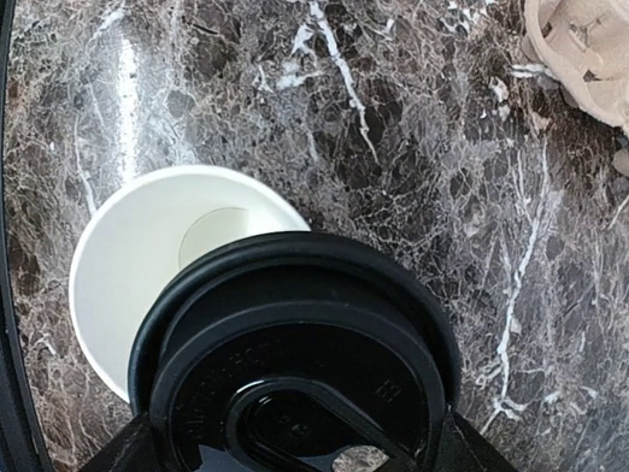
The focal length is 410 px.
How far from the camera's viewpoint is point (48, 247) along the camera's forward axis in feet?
0.733

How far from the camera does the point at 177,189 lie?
0.126 metres

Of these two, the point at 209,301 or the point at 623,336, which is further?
the point at 623,336

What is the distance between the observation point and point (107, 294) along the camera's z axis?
0.128 m

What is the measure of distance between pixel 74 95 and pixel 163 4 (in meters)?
0.080

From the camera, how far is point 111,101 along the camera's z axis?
220 mm

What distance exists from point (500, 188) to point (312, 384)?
208mm

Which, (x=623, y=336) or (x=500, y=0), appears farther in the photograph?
(x=623, y=336)

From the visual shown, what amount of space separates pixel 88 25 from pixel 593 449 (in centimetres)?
50.7

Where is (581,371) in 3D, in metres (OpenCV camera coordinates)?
(0.206, 0.104, 0.261)

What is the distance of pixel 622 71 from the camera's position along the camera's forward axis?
0.217 meters

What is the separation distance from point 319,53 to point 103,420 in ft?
0.905

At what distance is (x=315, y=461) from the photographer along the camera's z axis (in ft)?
0.305

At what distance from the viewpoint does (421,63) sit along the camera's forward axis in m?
0.234

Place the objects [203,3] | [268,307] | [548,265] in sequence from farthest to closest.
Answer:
[548,265], [203,3], [268,307]

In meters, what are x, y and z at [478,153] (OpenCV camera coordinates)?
(0.103, -0.051, 0.241)

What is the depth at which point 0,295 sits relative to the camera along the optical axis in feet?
0.731

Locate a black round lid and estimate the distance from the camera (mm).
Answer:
(295, 371), 84 mm
